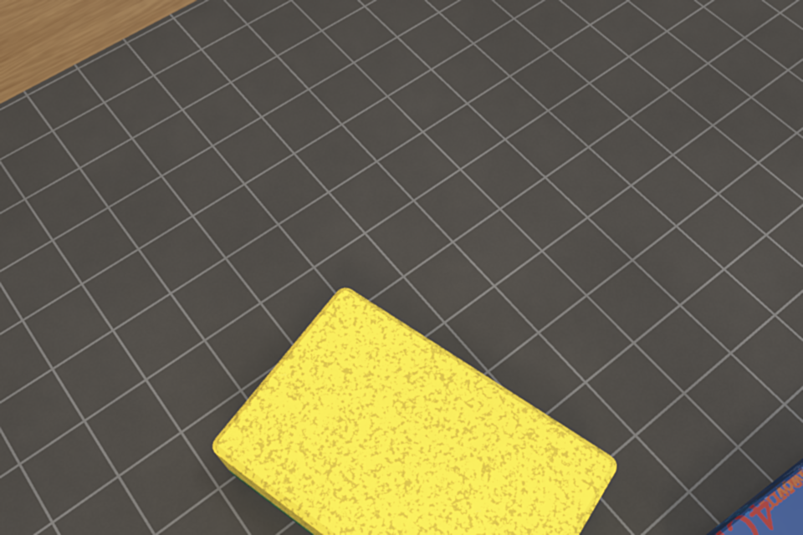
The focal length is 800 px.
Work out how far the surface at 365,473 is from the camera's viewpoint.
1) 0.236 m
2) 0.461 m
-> 1)
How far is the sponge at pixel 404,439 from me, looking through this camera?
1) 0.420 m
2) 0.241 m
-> 2)
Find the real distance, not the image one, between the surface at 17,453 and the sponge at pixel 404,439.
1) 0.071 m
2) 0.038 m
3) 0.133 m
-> 3)
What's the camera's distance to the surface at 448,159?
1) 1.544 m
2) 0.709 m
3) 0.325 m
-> 3)
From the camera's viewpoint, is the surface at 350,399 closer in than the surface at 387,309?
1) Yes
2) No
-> 1)
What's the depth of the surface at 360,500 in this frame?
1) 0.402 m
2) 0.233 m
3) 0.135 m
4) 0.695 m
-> 2)
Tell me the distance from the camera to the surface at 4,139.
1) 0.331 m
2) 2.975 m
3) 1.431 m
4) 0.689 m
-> 1)
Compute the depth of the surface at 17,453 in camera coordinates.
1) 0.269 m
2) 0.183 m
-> 1)
